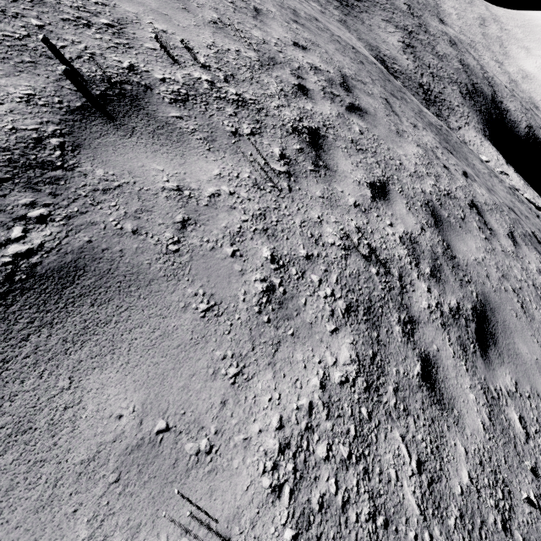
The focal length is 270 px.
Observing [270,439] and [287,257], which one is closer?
[270,439]

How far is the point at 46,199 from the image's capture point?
1.35 meters

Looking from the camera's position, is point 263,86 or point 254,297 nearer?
point 254,297

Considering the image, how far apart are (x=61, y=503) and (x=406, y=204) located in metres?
3.98

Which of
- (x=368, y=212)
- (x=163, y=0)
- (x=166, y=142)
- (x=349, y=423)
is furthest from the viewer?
(x=163, y=0)

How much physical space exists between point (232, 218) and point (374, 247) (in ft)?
4.97

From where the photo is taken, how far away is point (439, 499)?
5.16 ft

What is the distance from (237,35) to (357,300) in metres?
4.18

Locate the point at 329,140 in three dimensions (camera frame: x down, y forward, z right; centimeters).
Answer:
(-167, 348, 76)

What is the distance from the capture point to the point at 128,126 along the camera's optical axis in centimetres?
187

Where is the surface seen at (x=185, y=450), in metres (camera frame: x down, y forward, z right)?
(0.74, 1.11, -0.35)

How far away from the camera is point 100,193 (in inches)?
59.3

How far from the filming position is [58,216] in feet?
4.38

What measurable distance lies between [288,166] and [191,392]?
7.22 feet

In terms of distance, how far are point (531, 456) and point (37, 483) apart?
3253 millimetres

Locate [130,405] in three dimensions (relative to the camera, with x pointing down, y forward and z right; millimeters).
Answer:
(548, 1100, -569)

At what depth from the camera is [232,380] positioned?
4.42 feet

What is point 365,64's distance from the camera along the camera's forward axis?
1005cm

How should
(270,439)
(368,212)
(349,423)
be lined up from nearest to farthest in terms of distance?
(270,439) < (349,423) < (368,212)

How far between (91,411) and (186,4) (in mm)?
4785

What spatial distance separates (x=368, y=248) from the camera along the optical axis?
2621 mm

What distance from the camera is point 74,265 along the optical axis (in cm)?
126

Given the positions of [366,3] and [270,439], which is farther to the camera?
[366,3]
